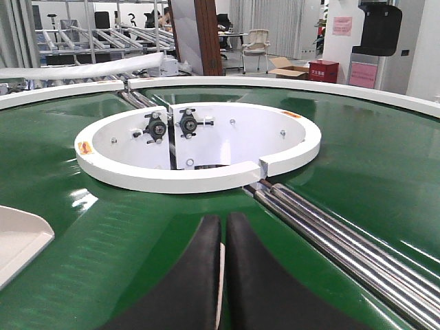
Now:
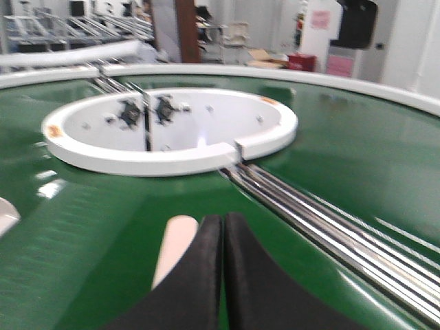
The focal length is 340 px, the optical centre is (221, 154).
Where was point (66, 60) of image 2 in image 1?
[92, 72]
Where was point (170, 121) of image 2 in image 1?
[194, 134]
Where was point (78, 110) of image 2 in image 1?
[106, 125]
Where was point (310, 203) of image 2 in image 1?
[336, 225]
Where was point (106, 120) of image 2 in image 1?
[133, 135]
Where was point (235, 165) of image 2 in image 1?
[259, 182]
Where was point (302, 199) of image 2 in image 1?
[328, 221]
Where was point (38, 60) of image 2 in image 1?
[66, 73]
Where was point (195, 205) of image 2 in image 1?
hidden
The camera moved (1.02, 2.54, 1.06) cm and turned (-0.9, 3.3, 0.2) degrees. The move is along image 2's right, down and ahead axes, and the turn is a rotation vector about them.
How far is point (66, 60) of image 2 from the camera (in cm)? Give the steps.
In image 1: (92, 72)
Lens distortion: small
With the camera's turn undone = (92, 72) rotated by (0.9, -3.3, -0.2) degrees = (68, 65)
Shift in y = 65 - 60 = 5 px, too small to triangulate
Depth by eye ~ 187.8 cm
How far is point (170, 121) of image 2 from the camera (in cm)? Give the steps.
In image 1: (194, 134)
Lens distortion: small
With the camera's turn undone = (194, 134) rotated by (0.9, -3.3, -0.2) degrees = (174, 129)
Shift in y = 129 - 121 = 8 px, too small to triangulate
Depth by eye ~ 117.9 cm
